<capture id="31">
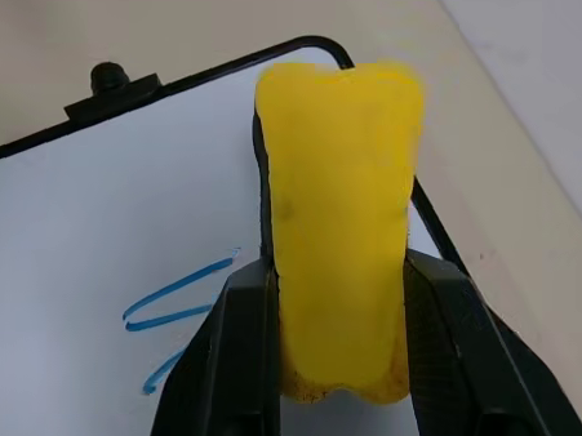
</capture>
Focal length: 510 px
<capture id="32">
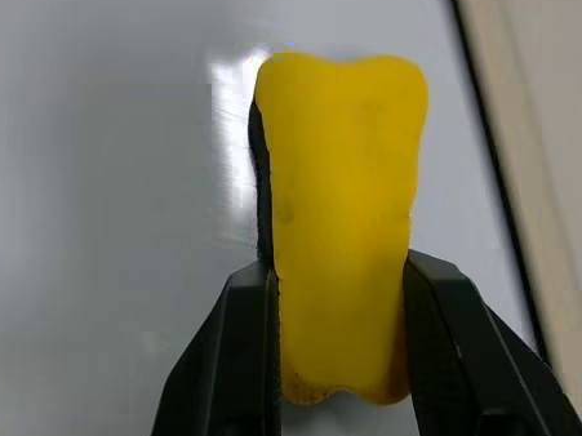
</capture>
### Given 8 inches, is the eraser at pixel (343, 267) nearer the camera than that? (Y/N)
Y

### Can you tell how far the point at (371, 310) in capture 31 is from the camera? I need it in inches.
It's 3.6 inches away.

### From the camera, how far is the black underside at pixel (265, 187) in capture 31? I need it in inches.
Looks like 4.2 inches.

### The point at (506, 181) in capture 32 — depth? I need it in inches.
Depth: 4.8 inches.

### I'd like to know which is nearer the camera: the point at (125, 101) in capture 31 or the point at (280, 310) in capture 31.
The point at (280, 310) in capture 31, I think.

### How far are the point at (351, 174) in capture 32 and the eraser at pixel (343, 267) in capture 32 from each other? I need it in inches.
That's roughly 0.7 inches.

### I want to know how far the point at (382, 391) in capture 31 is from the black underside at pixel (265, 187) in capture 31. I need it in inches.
Best guess: 1.8 inches.

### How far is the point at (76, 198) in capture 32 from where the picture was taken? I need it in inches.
The point at (76, 198) in capture 32 sits about 4.2 inches away.

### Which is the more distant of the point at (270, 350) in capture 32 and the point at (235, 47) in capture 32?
The point at (235, 47) in capture 32, it's more distant.

